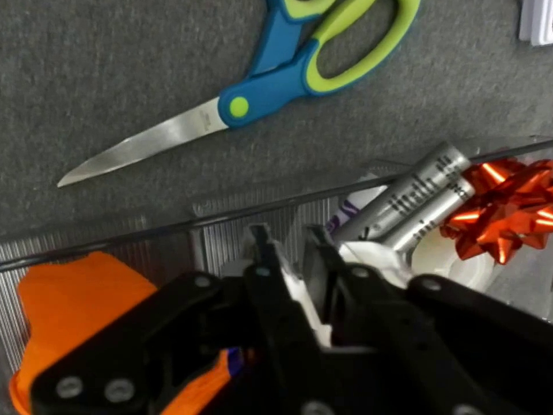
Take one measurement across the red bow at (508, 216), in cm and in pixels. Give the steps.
Physical size ~ 5.3 cm
Edges: (508, 159), (508, 261)
Size in pixels = 261 - 159 = 102 px
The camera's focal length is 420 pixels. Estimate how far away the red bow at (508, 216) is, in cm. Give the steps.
Depth = focal length * physical size / size in pixels = 420 * 5.3 / 102 = 21.8 cm
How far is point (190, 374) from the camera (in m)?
0.117
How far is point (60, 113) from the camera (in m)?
0.191
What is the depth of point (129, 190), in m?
0.212
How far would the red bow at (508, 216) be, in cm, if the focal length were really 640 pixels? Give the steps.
Depth = focal length * physical size / size in pixels = 640 * 5.3 / 102 = 33.3 cm
